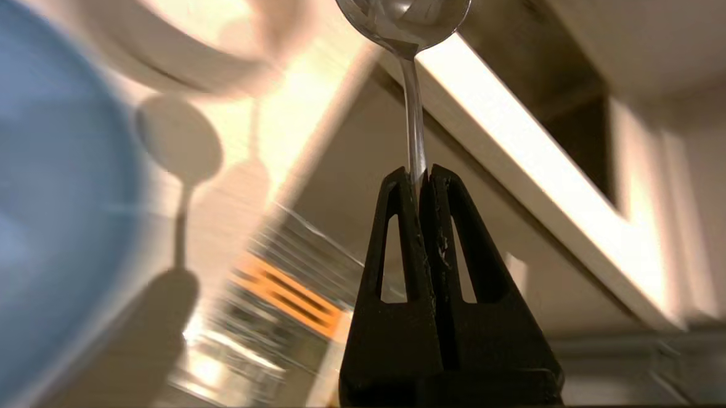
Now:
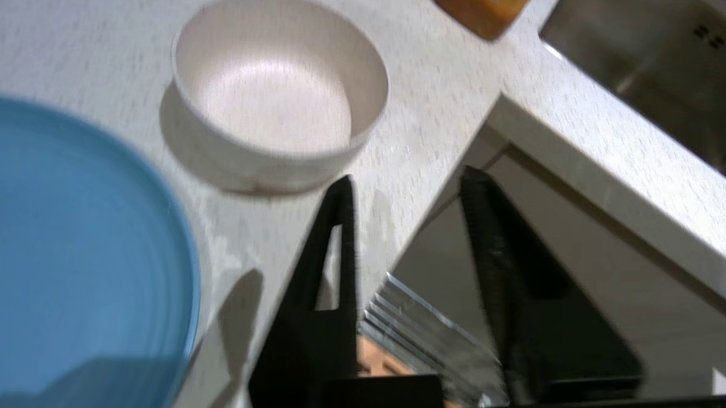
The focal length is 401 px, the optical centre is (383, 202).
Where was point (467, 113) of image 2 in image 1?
[364, 47]
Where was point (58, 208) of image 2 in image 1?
out of view
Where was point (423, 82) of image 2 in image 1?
[326, 11]
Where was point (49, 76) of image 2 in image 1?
out of view
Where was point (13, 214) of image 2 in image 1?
out of view
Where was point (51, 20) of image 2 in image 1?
out of view
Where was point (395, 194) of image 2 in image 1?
[308, 111]
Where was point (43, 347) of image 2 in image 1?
out of view
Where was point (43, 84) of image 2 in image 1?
out of view
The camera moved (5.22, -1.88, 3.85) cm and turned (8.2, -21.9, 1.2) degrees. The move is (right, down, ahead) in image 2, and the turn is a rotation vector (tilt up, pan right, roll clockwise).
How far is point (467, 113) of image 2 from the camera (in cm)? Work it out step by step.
In image 1: (364, 47)
Lens distortion: small
Without the rotation = (364, 47) rotated by (-8.2, 21.9, -1.2) degrees = (517, 103)
Disparity in x = 517 - 467 = 50 px
Pixels from centre = 517 - 383 = 134 px
Depth = (focal length * move right - pixels from centre * move ahead) / disparity = (401 * 5.22 - 134 * 3.85) / 50 = (2093.22 - 515.9) / 50 = 1577.32 / 50 = 31.5 cm
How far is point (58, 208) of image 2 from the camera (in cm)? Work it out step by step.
In image 1: out of view, so can't triangulate
Estimated depth ~ 19.6 cm
